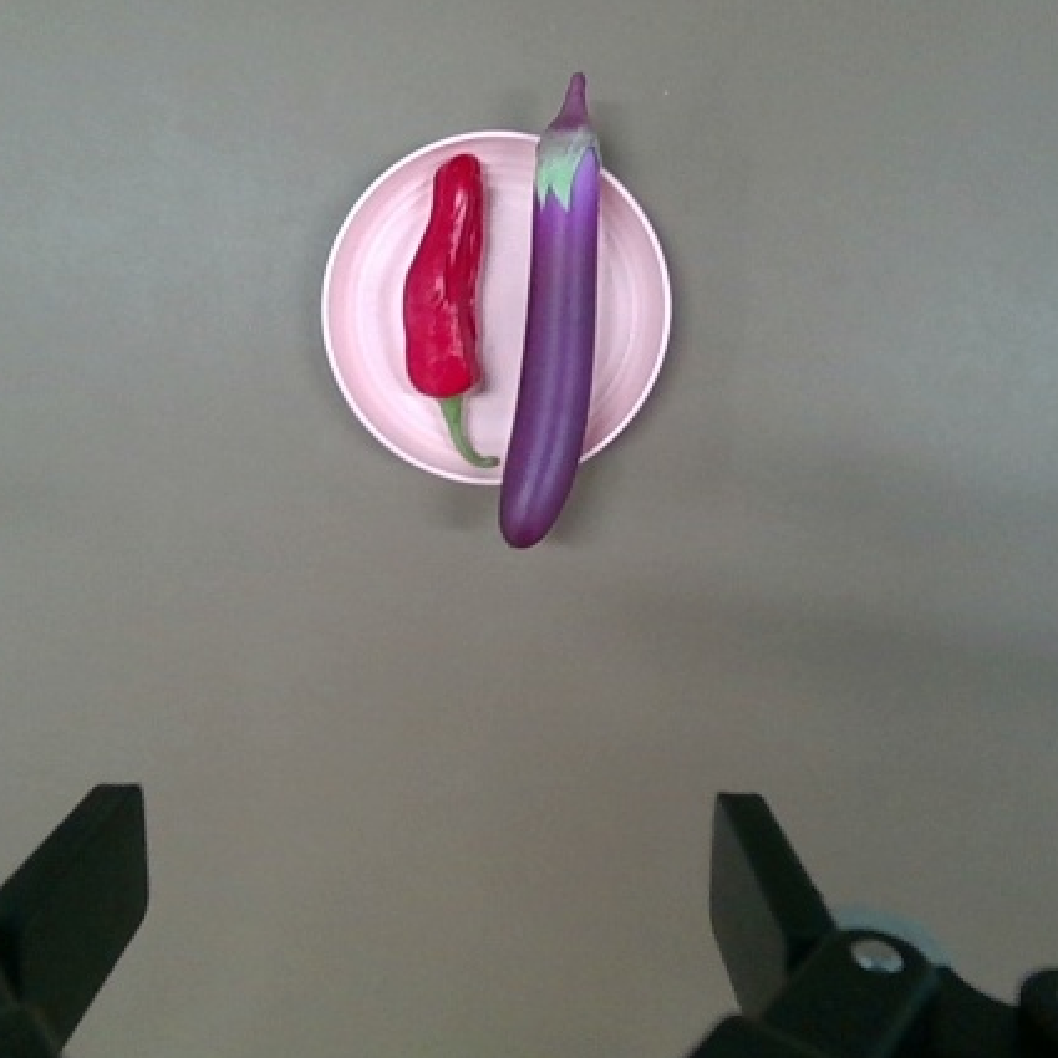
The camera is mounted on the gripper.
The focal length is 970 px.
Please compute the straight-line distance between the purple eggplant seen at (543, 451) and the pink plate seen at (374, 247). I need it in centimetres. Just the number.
15.6

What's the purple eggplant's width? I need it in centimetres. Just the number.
3.6

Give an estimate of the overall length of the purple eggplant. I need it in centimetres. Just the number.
25.1

